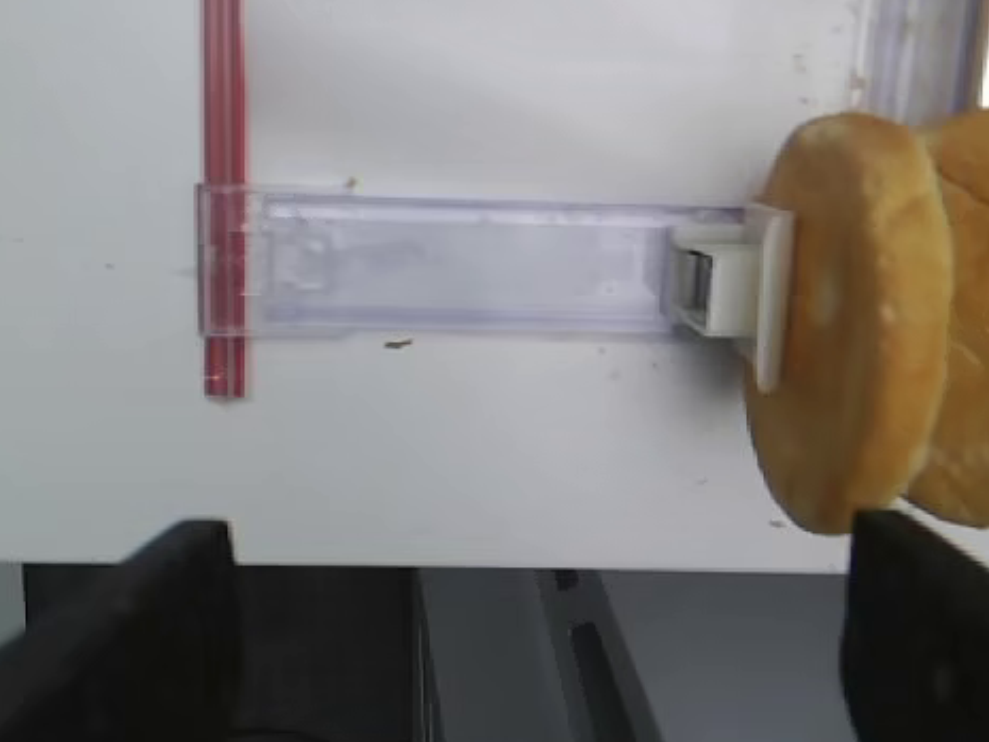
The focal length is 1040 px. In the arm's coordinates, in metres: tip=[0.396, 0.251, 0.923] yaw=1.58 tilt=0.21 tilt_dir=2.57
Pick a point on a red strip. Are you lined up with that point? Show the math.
Red strip: at (228, 281)
Going straight down, the gripper lands at: (466, 334)
Gap right in the image ≈ -0.061 m
Gap up in the image ≈ 0.015 m
Image right, in the arm's axes = (cos(yaw), sin(yaw)) = (cos(1.58), sin(1.58)) = (-0.009, 1.000)
Image up, in the arm's axes = (-sin(yaw), cos(yaw)) = (-1.000, -0.009)
Move = gap right * image right + gap up * image up = -0.061 * (-0.009, 1.000) + 0.015 * (-1.000, -0.009) = (-0.014, -0.061) m
Target = tip + move = (0.396, 0.251) + (-0.014, -0.061) = (0.382, 0.190) m
Distance to move = sqrt((-0.014)^2 + (-0.061)^2) = 0.063 m
Lined up (within 0.02 m)? 0.063 >= 0.02, so no
